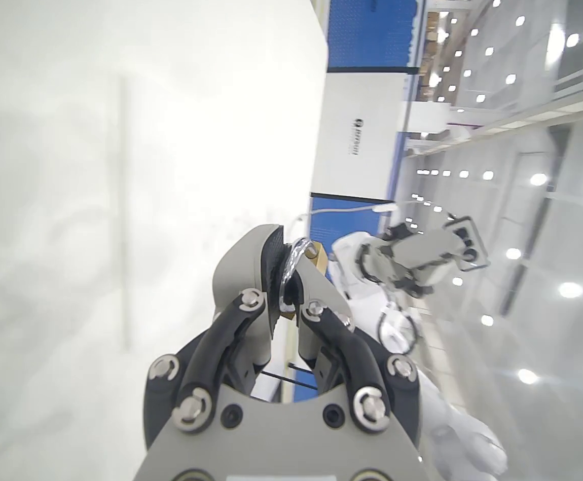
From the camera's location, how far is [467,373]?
7918 millimetres

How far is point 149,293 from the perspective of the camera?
0.195 metres

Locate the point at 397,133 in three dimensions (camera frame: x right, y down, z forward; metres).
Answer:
(1.178, -1.192, 2.695)

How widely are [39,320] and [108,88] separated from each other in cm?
13.5

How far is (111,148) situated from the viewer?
0.470 feet

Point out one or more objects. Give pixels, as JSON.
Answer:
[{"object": "silver shackle", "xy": [293, 265]}]

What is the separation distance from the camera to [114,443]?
0.184 m

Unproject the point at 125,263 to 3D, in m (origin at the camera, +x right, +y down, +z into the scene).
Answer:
(-0.119, 0.017, 0.169)

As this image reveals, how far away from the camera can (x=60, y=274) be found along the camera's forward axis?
0.127 m

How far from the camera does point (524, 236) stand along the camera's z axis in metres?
6.895

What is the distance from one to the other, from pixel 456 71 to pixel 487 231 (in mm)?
6416

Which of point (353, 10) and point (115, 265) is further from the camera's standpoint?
point (353, 10)

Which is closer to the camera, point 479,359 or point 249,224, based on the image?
point 249,224

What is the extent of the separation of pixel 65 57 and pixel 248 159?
21.3cm

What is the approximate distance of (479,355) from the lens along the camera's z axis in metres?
7.680

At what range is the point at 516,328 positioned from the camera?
6.613 metres

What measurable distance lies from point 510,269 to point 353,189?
7.399m

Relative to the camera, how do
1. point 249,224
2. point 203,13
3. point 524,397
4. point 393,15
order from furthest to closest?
1. point 524,397
2. point 393,15
3. point 249,224
4. point 203,13
